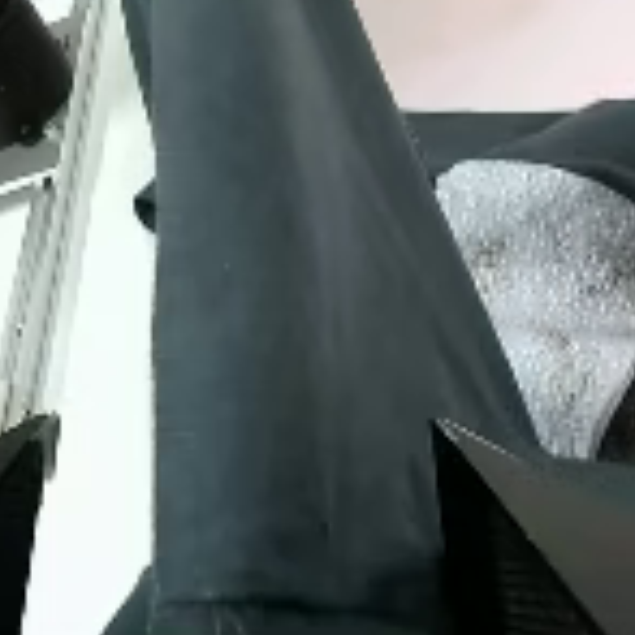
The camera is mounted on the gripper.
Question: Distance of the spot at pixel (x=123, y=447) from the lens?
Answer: ~48.2 centimetres

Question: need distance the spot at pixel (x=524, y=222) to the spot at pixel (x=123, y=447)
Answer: ~23.5 centimetres

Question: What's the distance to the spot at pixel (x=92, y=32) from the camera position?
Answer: ~76.7 centimetres

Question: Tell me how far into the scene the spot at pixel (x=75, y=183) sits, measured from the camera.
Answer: ~64.3 centimetres

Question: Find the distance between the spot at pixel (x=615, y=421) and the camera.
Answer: ~32.3 centimetres

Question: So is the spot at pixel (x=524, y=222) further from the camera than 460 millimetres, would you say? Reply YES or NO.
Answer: NO

